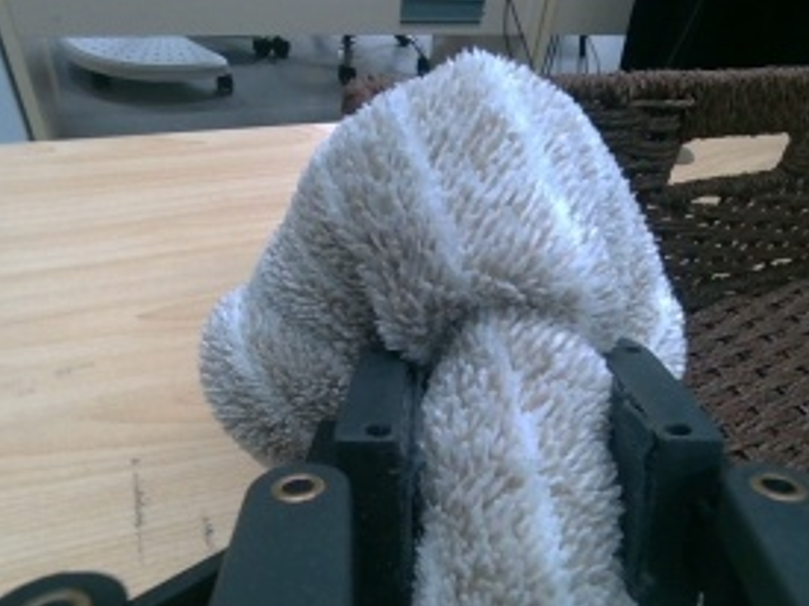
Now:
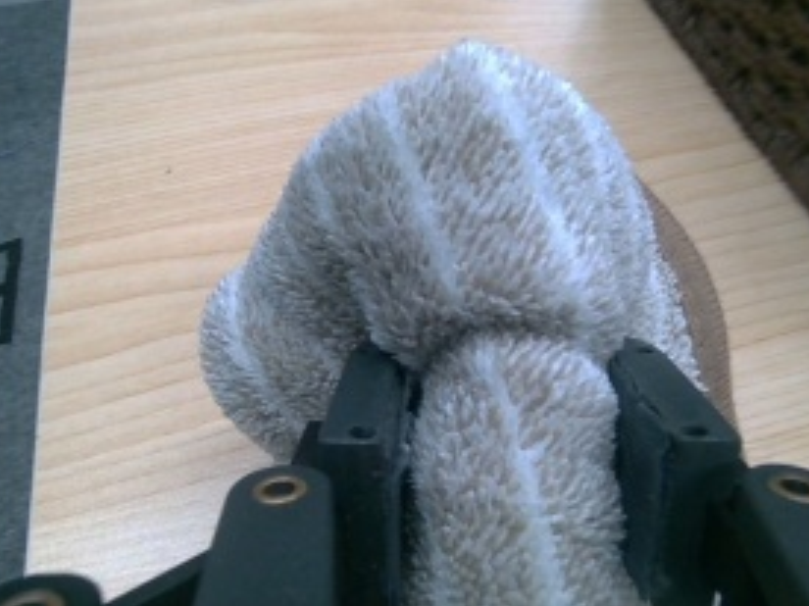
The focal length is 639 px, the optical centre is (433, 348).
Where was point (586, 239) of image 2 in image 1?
moved
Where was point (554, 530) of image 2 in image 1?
moved
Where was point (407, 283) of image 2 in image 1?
moved
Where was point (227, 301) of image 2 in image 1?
moved
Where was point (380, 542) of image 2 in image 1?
on the gripper
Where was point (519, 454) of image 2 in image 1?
moved
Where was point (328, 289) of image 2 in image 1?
moved
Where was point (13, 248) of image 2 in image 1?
out of view
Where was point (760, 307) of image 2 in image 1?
out of view
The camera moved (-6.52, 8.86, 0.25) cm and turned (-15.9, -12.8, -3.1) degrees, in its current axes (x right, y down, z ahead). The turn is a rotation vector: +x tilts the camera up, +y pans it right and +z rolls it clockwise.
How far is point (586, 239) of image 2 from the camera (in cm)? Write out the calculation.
Same point in image 1: it moved, so can't triangulate
Depth ≈ 8.9 cm
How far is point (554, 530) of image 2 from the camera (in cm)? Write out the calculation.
Same point in image 1: it moved, so can't triangulate
Depth ≈ 7.8 cm
